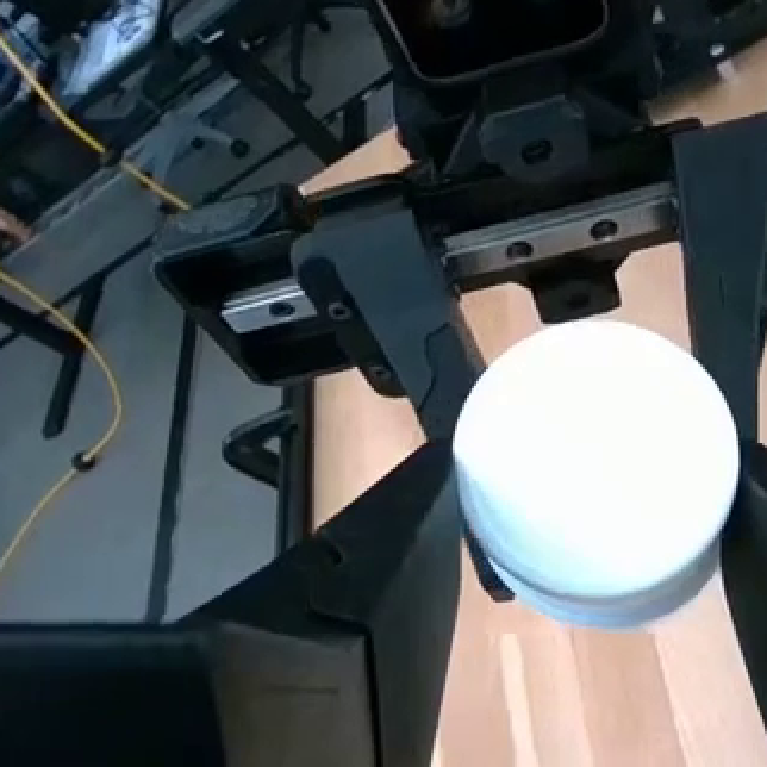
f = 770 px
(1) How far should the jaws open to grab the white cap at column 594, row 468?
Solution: 1.4 inches
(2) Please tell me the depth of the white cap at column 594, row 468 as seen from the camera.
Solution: 3.7 inches
